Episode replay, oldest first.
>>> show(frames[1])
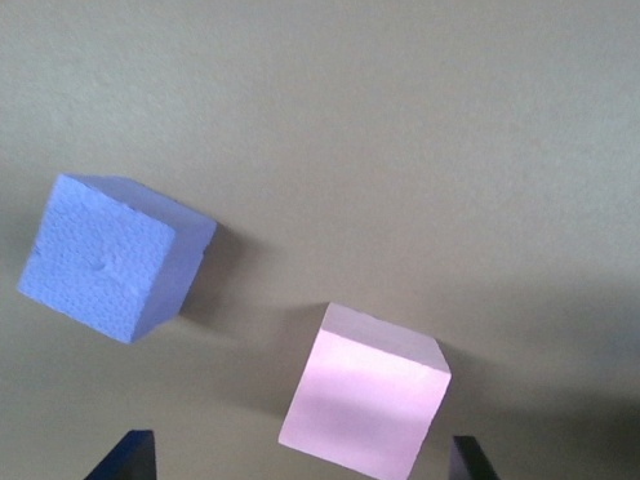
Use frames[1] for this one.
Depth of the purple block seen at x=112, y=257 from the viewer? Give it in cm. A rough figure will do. 22 centimetres
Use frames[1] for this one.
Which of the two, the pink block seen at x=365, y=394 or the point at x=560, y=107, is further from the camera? The point at x=560, y=107
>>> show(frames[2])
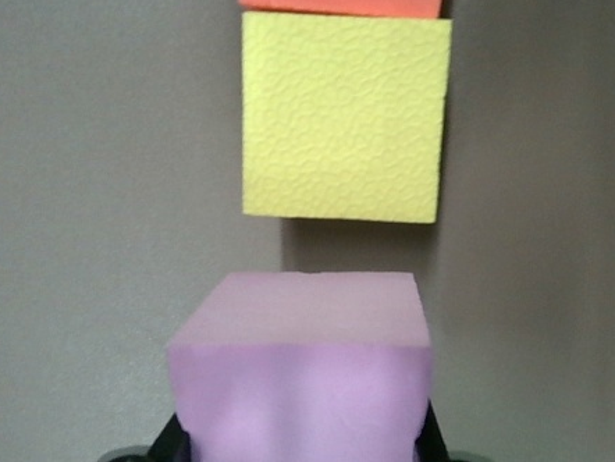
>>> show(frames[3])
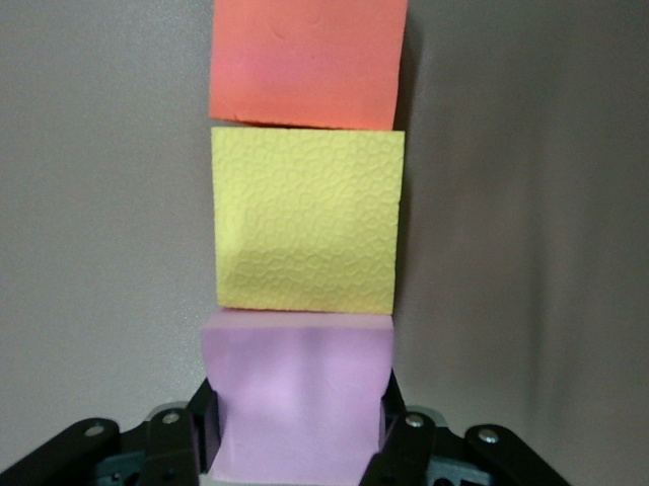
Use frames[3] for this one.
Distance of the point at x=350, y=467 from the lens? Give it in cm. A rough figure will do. 13 centimetres
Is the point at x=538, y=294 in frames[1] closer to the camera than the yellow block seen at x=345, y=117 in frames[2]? No
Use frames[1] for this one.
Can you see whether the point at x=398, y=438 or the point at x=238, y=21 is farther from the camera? The point at x=238, y=21
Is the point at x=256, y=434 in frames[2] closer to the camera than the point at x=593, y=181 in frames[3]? Yes
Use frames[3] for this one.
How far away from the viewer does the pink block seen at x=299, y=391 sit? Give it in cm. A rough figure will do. 13 centimetres
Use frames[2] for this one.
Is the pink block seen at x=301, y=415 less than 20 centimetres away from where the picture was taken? Yes
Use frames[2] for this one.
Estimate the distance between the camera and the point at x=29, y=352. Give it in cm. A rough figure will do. 25 centimetres
